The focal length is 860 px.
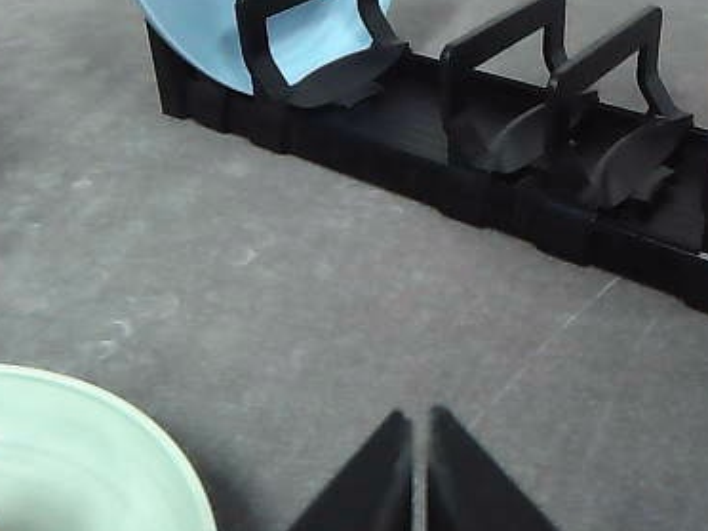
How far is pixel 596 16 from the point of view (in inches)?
23.60

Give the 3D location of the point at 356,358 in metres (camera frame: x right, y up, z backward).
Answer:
(0.001, -0.034, -0.318)

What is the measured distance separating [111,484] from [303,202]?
0.183m

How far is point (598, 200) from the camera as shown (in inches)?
13.98

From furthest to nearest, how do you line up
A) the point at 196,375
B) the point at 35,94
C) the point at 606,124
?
the point at 35,94 > the point at 606,124 > the point at 196,375

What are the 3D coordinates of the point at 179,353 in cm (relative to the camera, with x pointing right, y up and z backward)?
(-6.4, -3.2, -32.7)

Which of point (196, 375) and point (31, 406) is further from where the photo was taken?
point (196, 375)

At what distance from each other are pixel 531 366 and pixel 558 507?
0.205ft

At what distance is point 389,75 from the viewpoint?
0.502 m

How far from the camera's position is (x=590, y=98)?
428 mm

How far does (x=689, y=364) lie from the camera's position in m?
0.307

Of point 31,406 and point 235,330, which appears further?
point 235,330

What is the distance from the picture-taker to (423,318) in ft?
1.100

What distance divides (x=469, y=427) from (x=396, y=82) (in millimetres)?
270

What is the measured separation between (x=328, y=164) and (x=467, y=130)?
0.287 ft

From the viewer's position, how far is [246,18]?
0.432 meters

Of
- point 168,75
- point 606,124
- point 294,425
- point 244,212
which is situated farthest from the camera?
point 168,75

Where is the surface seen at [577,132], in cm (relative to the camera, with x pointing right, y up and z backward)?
(11.4, 6.8, -43.0)

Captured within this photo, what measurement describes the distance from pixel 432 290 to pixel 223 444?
10.8cm

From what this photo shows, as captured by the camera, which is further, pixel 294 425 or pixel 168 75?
pixel 168 75

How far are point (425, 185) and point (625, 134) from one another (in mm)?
114

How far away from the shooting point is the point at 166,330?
1.108ft

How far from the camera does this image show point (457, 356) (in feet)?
1.038
